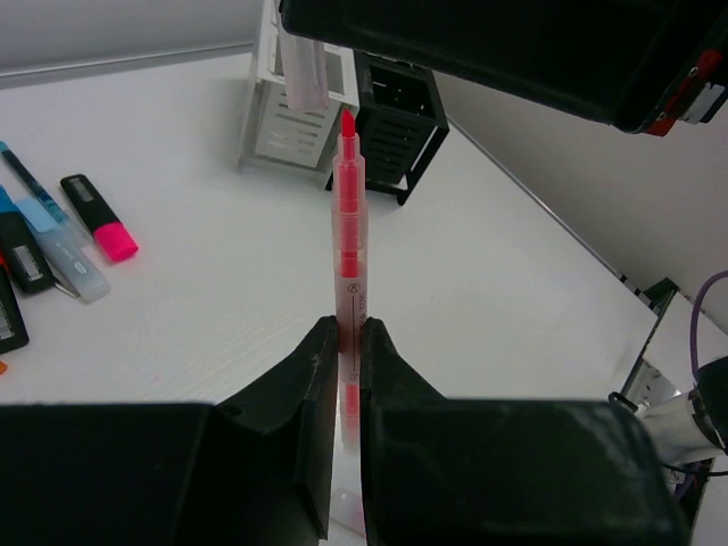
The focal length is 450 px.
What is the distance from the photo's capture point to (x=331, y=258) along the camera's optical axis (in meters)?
0.497

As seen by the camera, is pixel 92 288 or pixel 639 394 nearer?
pixel 92 288

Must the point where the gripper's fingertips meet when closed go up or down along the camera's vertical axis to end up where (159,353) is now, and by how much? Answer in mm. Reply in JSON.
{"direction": "down", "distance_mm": 46}

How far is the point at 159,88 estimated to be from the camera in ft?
1.803

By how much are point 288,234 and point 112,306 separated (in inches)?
7.45

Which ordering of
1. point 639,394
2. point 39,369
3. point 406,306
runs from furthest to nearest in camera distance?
1. point 639,394
2. point 406,306
3. point 39,369

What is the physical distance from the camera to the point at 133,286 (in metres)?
0.396

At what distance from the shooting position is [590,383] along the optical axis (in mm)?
534

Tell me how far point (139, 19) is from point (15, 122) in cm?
23.4

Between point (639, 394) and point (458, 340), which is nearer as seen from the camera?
point (458, 340)

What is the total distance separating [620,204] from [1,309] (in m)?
0.800

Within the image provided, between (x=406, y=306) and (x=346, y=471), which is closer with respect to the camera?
(x=346, y=471)

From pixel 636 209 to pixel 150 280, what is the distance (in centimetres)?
70.3

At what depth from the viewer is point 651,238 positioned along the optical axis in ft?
2.317

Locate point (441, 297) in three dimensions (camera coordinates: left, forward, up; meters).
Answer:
(-0.088, 0.525, -0.022)

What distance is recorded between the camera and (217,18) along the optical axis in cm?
66.0

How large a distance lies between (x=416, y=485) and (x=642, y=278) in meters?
0.848

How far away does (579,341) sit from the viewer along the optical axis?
568mm

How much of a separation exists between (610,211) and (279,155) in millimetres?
547

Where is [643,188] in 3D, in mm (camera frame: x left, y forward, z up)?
(-428, 682, 140)

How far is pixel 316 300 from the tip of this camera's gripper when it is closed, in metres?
0.314

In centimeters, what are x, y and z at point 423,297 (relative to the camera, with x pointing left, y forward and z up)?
(-6.5, 51.5, -2.2)

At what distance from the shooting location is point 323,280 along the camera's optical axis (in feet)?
1.564

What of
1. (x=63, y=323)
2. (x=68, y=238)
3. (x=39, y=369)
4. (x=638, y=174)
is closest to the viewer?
(x=39, y=369)

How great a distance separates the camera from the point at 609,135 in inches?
26.78

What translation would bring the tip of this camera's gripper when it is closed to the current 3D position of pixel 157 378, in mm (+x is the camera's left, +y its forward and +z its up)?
(165, 211, -65)

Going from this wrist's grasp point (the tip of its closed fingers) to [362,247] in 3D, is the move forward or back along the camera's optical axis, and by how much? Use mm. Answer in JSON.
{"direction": "back", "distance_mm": 25}
